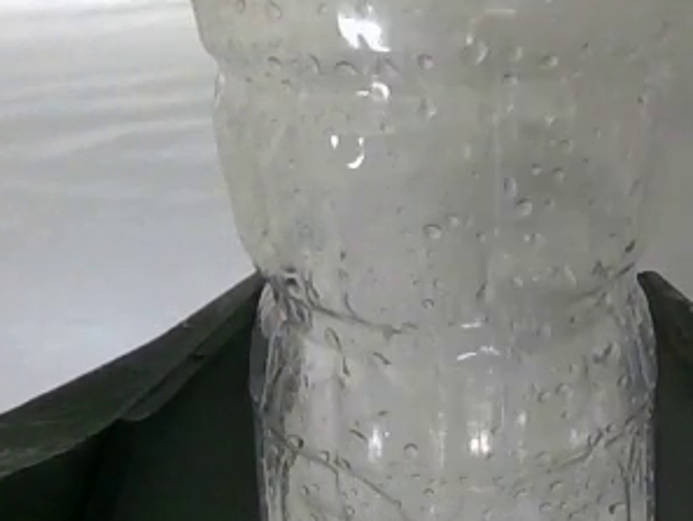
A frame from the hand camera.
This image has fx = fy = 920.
> the depth at the point at 26,267?
The camera is 21.1 centimetres from the point at 26,267.
> Please compare the point at 351,438 and the point at 31,351 and say which is nearer to the camera.
It's the point at 351,438.
> What distance separates the point at 113,195 from the camera?
About 20.0 centimetres from the camera.
> Which is nearest the camera out of the point at 533,377 and the point at 157,314?
The point at 533,377, it seems.
> How far away does the point at 115,31 sit from the point where this was shot?
About 18.5 centimetres.
> So how far is the point at 157,314 from the point at 113,195?
Estimated: 2.8 centimetres.
